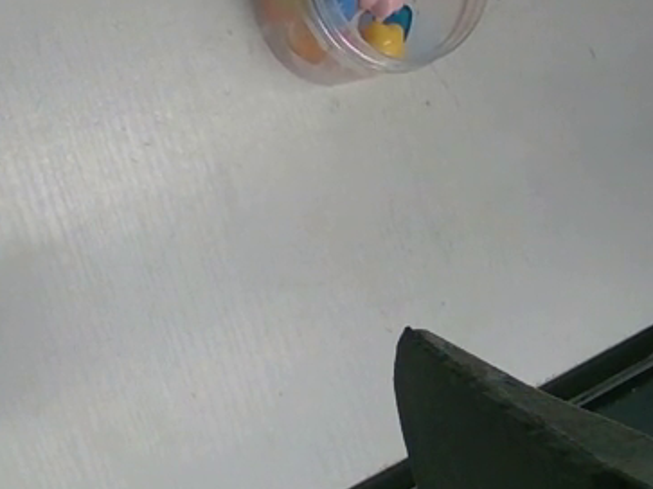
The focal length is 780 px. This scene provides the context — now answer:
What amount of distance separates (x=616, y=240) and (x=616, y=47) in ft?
0.361

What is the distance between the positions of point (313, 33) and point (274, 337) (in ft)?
0.471

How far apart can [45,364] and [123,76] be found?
132mm

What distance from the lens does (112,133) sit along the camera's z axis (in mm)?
335

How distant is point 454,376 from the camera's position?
0.123m

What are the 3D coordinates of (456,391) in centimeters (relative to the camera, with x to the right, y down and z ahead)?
(1.9, 2.2, 12.2)

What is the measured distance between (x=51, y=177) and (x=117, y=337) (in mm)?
78

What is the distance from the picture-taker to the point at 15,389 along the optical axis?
1.048 feet

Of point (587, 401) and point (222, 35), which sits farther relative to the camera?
point (587, 401)

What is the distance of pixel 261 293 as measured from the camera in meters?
0.378

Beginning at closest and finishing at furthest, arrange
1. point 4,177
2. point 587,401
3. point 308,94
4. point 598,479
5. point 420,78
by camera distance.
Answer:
point 598,479 → point 4,177 → point 308,94 → point 420,78 → point 587,401

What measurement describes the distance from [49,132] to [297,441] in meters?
0.193

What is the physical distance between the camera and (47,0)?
0.317 m

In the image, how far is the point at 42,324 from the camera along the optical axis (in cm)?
32.4

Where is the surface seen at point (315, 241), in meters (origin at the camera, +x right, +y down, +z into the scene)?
(-0.007, -0.001, 0.391)

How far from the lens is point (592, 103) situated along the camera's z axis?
477 millimetres

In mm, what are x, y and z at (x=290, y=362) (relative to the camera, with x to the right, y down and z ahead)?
(-19, 58, 388)

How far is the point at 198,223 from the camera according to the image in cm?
35.9

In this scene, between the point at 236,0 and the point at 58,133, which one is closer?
the point at 58,133

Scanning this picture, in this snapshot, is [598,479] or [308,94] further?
[308,94]

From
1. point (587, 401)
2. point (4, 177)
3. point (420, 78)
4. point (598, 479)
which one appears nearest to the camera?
point (598, 479)

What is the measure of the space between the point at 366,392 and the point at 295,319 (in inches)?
2.28

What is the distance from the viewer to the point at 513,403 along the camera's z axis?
0.107 m
